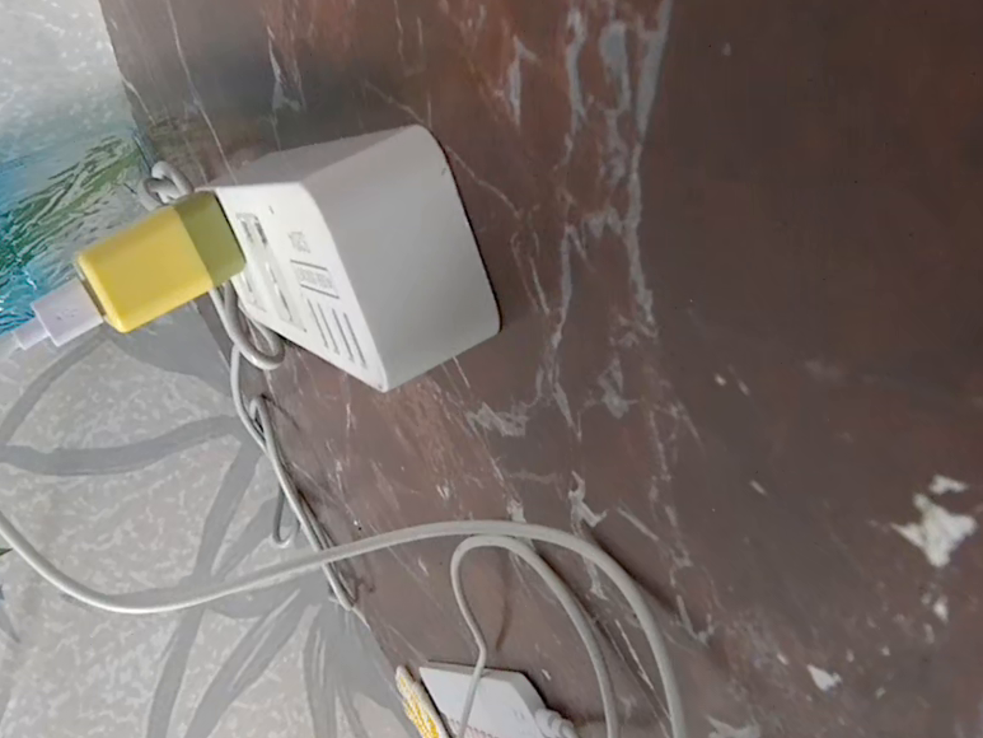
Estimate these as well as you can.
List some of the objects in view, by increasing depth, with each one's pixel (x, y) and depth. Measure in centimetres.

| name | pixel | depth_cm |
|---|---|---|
| white power adapter | [361, 253] | 18.3 |
| yellow charger | [173, 257] | 26.8 |

